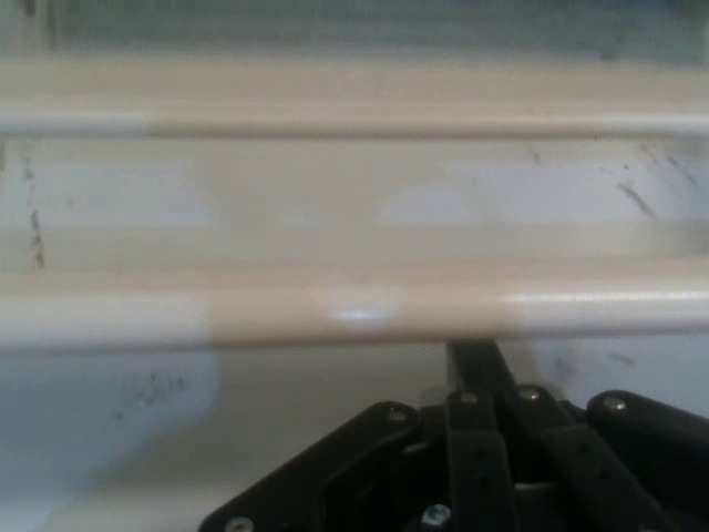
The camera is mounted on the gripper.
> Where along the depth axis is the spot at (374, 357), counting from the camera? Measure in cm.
26.8 cm
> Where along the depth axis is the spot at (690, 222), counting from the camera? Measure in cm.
31.4 cm
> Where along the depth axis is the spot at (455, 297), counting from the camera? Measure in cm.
14.9 cm
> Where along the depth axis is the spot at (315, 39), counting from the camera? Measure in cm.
35.2 cm
